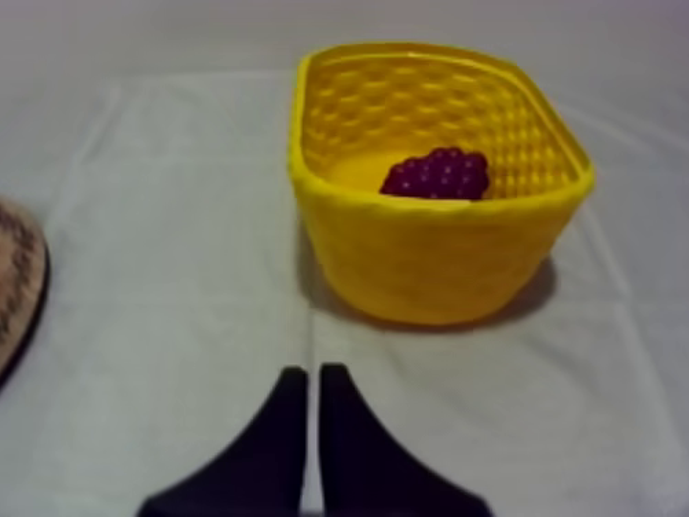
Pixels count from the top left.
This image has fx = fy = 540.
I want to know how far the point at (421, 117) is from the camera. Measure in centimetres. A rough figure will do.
Approx. 43 centimetres
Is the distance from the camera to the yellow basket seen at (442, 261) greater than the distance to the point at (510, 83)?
No
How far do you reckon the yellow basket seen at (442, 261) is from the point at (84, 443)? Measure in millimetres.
Approx. 217 millimetres
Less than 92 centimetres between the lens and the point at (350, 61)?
Yes
